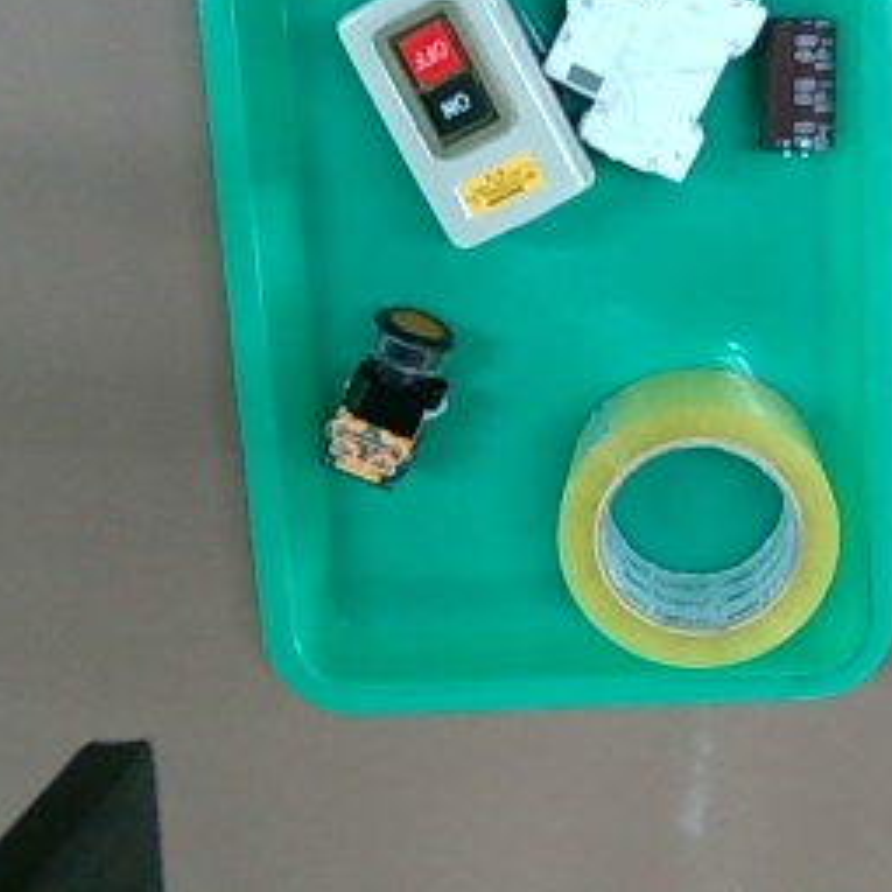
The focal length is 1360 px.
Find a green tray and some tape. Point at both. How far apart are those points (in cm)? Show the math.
Green tray: pixel (411, 599), depth ≈ 58.8 cm
Tape: pixel (722, 617), depth ≈ 54.8 cm
Gap across the image ≈ 13.3 cm
Depth gap = 58.8 − 54.8 = 4.0 cm
Distance = √(gap across the image² + depth gap²) = √(13.3² + 4.0²) = 13.9 cm
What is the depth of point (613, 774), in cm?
60.7
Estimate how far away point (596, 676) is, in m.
0.568
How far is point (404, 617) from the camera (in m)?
0.587
